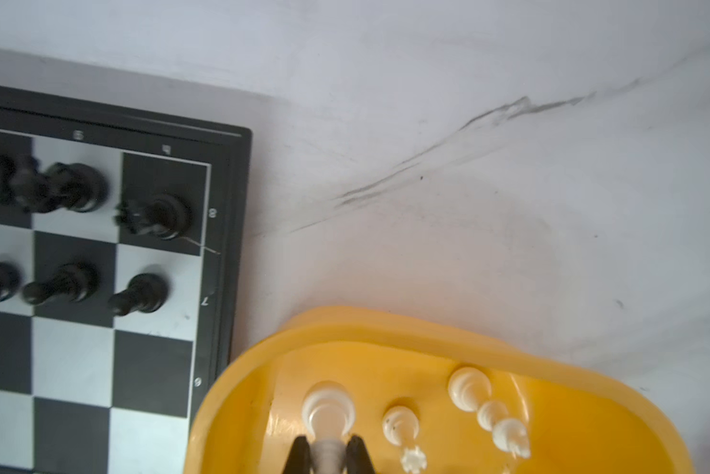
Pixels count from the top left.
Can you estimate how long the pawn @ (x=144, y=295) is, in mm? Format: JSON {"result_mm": 22}
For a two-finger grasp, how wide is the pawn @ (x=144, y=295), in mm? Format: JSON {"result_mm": 14}
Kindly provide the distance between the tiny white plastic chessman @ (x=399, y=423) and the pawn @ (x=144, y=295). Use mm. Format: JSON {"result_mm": 126}
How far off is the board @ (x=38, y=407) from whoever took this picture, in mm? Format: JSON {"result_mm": 147}
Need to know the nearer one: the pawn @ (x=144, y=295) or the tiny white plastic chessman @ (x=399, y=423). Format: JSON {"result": "pawn"}
